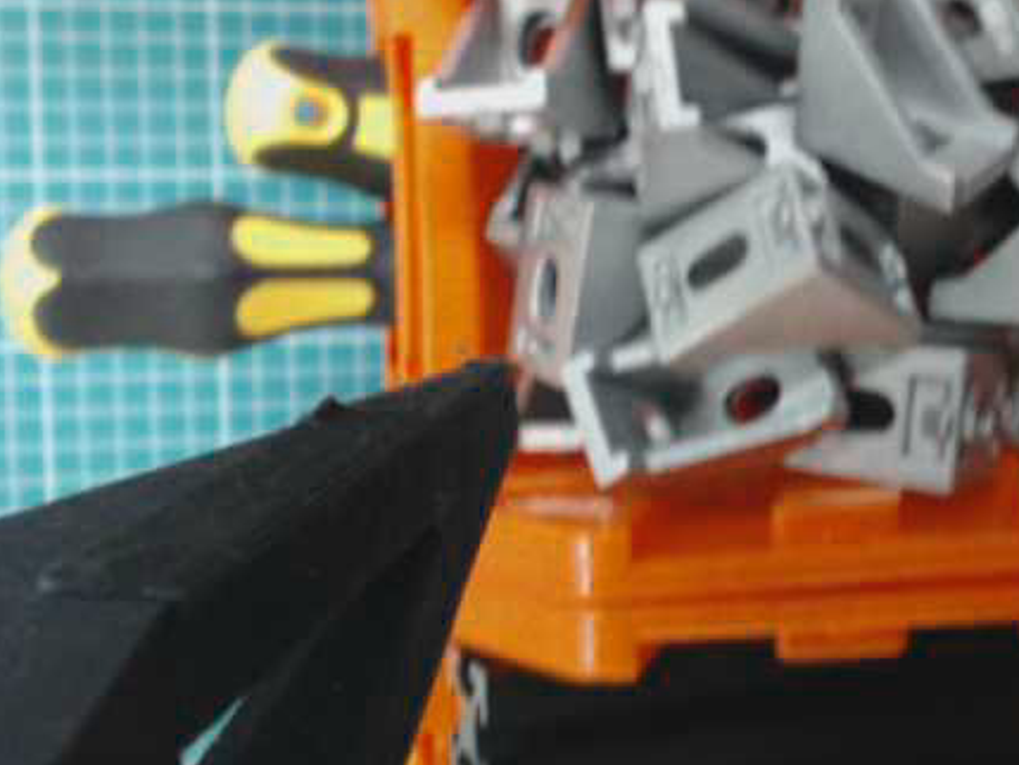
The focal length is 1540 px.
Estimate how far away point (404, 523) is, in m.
0.126
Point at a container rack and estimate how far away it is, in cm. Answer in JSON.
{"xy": [770, 564], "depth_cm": 20.7}
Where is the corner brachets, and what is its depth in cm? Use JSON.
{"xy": [875, 84], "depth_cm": 21.7}
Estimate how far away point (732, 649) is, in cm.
23.3
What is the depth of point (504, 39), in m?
0.239
